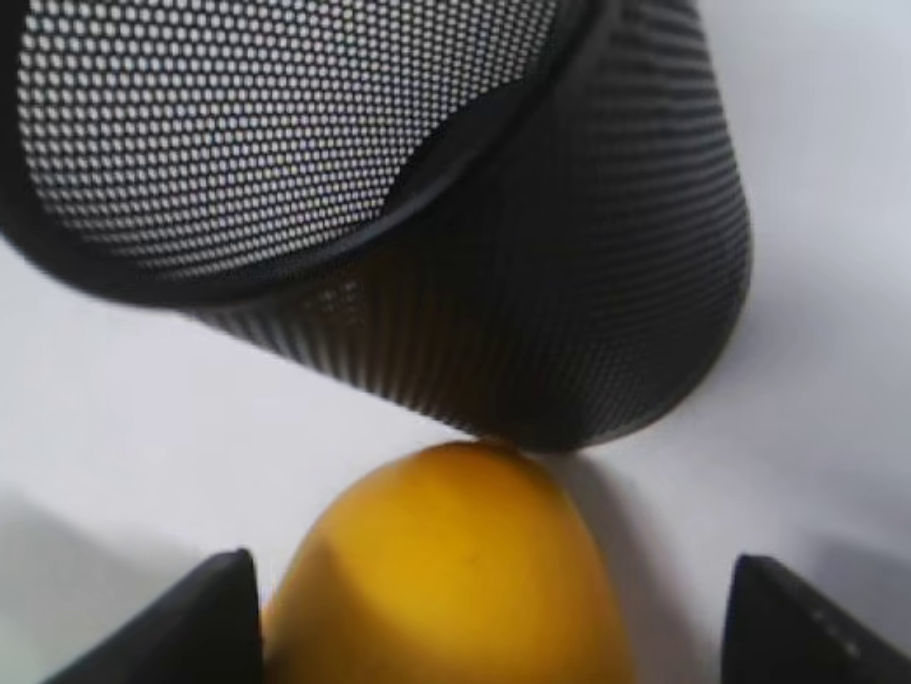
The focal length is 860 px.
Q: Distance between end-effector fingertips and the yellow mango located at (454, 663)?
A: 1.5 cm
